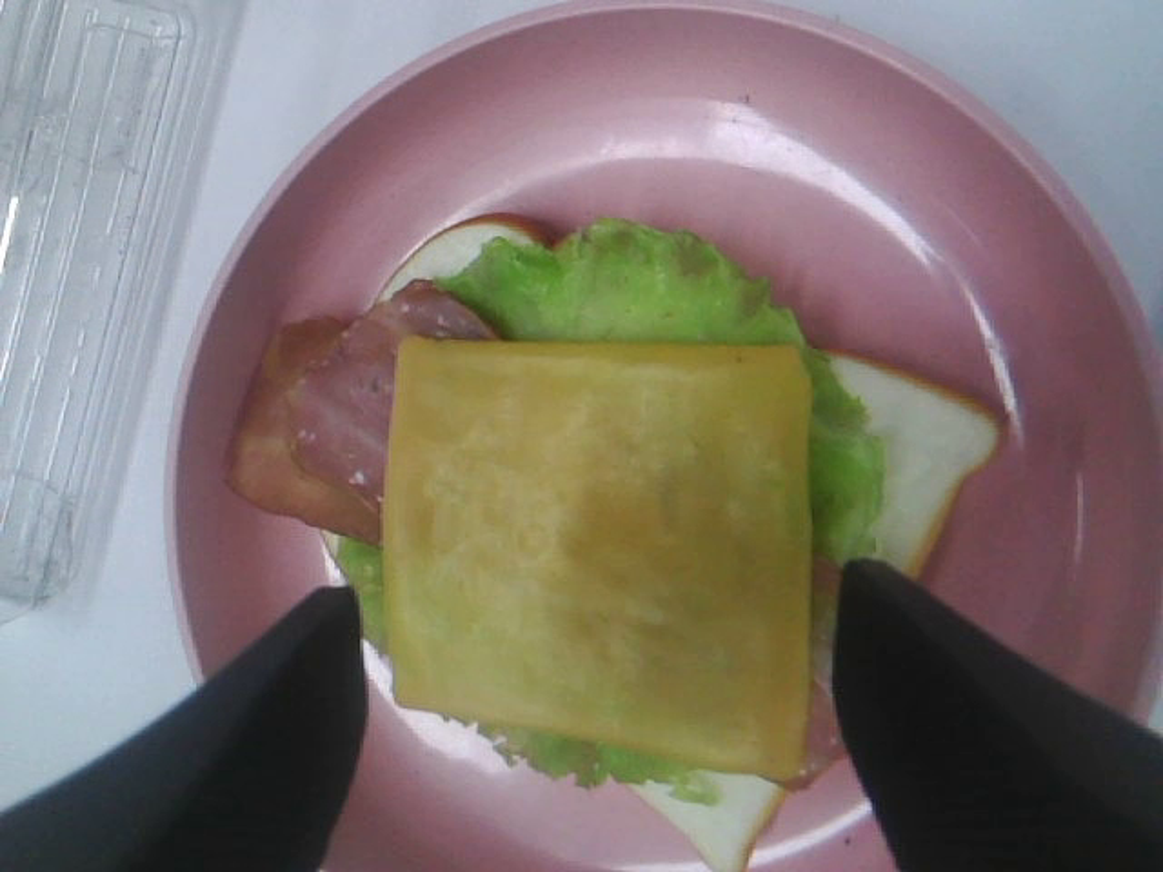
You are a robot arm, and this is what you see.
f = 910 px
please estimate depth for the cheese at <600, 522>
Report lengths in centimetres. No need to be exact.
16 cm

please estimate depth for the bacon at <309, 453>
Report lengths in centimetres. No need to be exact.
20 cm

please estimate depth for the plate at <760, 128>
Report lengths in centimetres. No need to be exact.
19 cm

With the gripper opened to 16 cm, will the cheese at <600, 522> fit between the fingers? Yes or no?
yes

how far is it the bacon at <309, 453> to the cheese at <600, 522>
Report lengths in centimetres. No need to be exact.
7 cm

